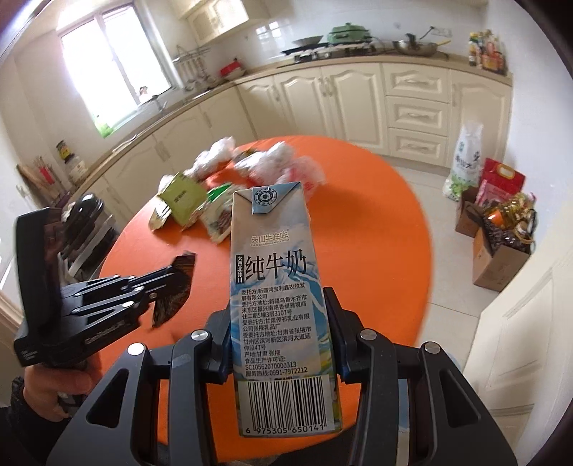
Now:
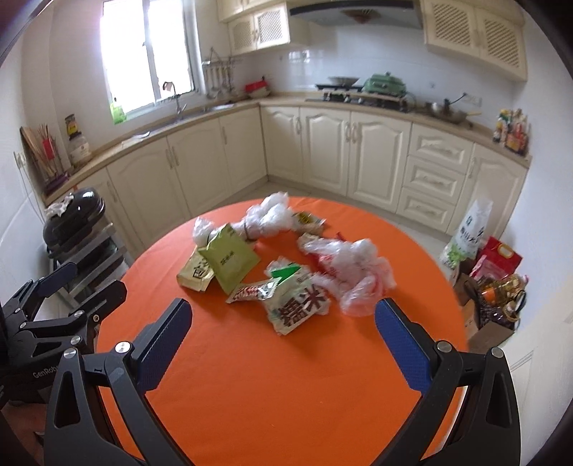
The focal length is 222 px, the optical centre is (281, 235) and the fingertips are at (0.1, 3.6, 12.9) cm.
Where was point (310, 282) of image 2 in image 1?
[237, 191]
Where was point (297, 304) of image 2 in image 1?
[228, 213]
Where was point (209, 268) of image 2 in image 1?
[168, 209]
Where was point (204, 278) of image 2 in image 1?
[163, 217]
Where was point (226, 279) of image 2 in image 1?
[181, 214]
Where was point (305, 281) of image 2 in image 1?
[234, 192]
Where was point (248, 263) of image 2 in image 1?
[201, 198]
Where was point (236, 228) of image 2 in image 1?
[188, 174]
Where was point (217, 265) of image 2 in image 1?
[172, 203]
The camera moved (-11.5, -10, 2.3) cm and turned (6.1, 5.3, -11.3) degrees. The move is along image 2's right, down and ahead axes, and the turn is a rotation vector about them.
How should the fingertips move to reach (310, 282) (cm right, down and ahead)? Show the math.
In image 1: (237, 191)
Lens distortion: small
Without the rotation = (237, 191) rotated by (-6.1, -5.3, 11.3) degrees = (224, 205)
Disparity in x = 224 - 310 = -86 px
Pixels from centre = 224 - 281 = -57 px
Depth = (focal length * move right - pixels from centre * move ahead) / disparity = (222 * (-11.5) - (-57) * 2.3) / (-86) = (-2553 - (-131.1)) / (-86) = -2421.9 / (-86) = 28.2 cm
Right of the camera: about 3.8 cm
Down from the camera: about 6.1 cm
From the fingertips = (right, down, depth) - fingertips = (3.8, 6.1, 28.2) - (0.1, 3.6, 12.9) = (3.7, 2.5, 15.3) cm
Is that point where the fingertips would close? no
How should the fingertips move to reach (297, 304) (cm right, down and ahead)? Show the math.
In image 1: (228, 213)
Lens distortion: small
Without the rotation = (228, 213) rotated by (-6.1, -5.3, 11.3) degrees = (210, 224)
Disparity in x = 210 - 297 = -87 px
Pixels from centre = 210 - 281 = -71 px
Depth = (focal length * move right - pixels from centre * move ahead) / disparity = (222 * (-11.5) - (-71) * 2.3) / (-87) = (-2553 - (-163.3)) / (-87) = -2389.7 / (-87) = 27.5 cm
Right of the camera: about 2.1 cm
Down from the camera: about 8.9 cm
From the fingertips = (right, down, depth) - fingertips = (2.1, 8.9, 27.5) - (0.1, 3.6, 12.9) = (2.0, 5.3, 14.6) cm
Is that point where the fingertips would close? no
